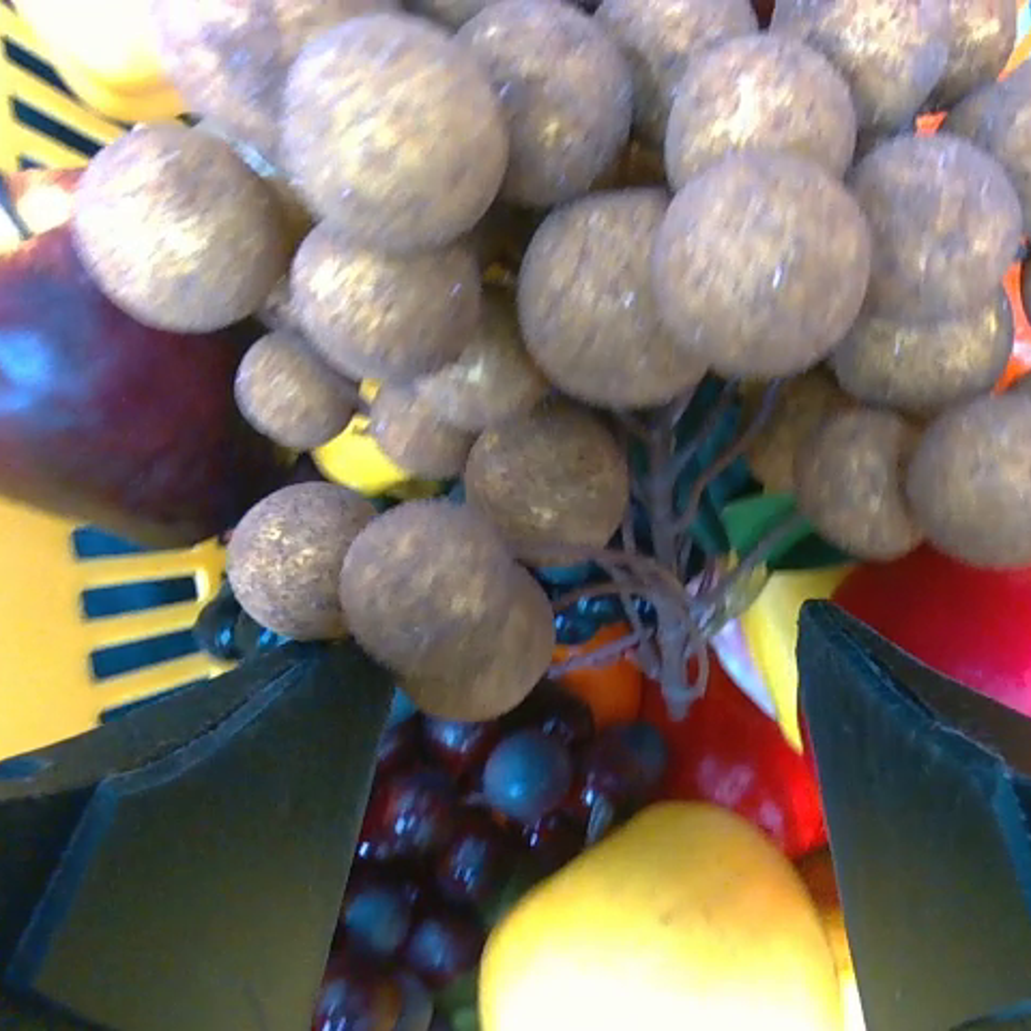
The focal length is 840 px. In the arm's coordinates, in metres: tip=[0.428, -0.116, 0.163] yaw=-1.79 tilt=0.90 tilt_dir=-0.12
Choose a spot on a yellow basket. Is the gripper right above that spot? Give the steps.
Yellow basket: pixel (71, 621)
Going straight down, the gripper lands at: (595, 620)
Error right in the image ≈ -0.130 m
Error up in the image ≈ -0.005 m
Image right, in the arm's axes = (cos(yaw), sin(yaw)) = (cos(-1.79), sin(-1.79)) = (-0.217, -0.976)
Image up, in the arm's axes = (-sin(yaw), cos(yaw)) = (0.976, -0.217)
Move = error right × image right + error up × image up = -0.130 × (-0.217, -0.976) + (-0.005) × (0.976, -0.217) = (0.023, 0.128) m
New position = tip + move = (0.428, -0.116) + (0.023, 0.128) = (0.451, 0.012) m
Distance to move = √(0.023² + 0.128²) = 0.130 m
Lined up (within 0.02 m)? 0.130 ≥ 0.02, so no
